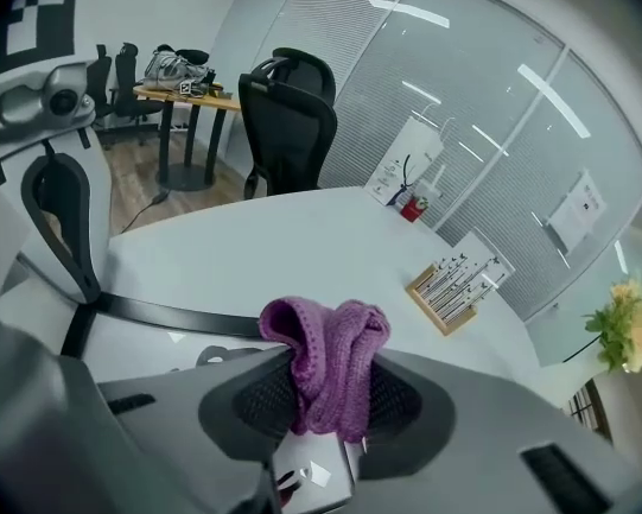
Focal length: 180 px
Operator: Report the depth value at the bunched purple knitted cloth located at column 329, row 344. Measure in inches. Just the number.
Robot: 3.4
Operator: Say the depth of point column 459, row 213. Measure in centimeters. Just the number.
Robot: 99.3
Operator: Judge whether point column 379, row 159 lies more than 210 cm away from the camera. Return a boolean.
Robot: False
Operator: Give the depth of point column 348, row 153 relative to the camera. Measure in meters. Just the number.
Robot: 1.235
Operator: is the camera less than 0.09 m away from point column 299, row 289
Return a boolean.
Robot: False
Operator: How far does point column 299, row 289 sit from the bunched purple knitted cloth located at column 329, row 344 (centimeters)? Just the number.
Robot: 10.2
